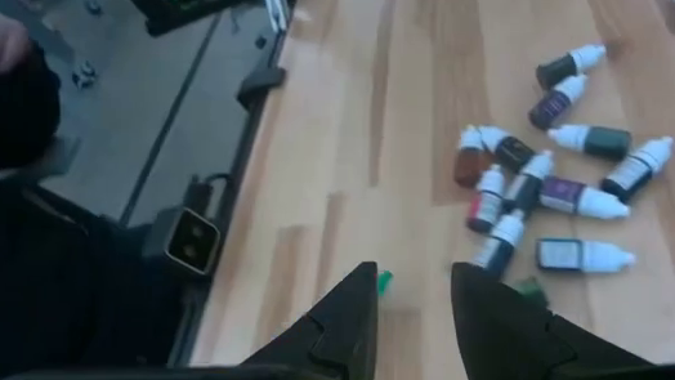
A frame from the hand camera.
After a 30 cm push forward along its pointing axis, is the end effector still shy of the bottle located at 644,162?
No

After a 40 cm push forward along its pointing axis, is the end effector still shy of the cap located at 570,134?
No

the move, not forward, that aims the claw at the cap located at 570,134? Round it.
Right: 12 cm, then up: 0 cm

Measure the sideways offset of the bottle located at 644,162 from the jaws. Round it.
Right: 14 cm

